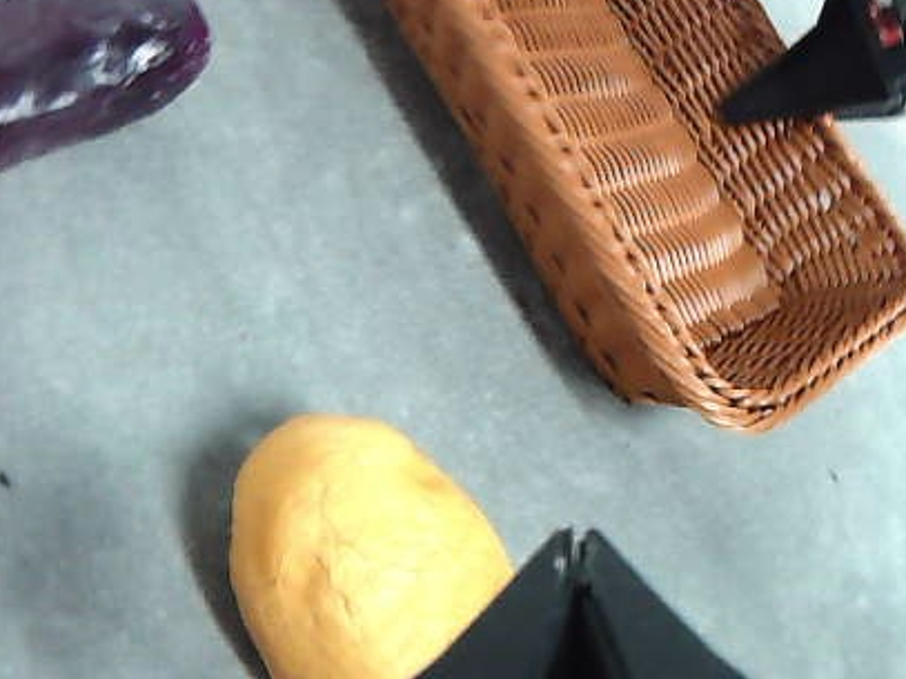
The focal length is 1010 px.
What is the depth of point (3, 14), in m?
0.255
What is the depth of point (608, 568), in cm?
11.7
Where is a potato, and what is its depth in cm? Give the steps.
Pixel: (361, 562)
Edge pixels: (247, 633), (442, 471)
Size in the image = √((442 − 247)² + (633 − 471)²) = 254 px
Actual size ≈ 5.9 cm
Distance from the camera = focal length × actual size / size in the image = 1010 × 5.9 / 254 = 23.5 cm
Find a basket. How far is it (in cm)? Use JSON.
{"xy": [626, 116], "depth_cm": 46.6}
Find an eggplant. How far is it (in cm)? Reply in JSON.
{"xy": [14, 92], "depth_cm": 24.9}
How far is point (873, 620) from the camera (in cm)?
43.6
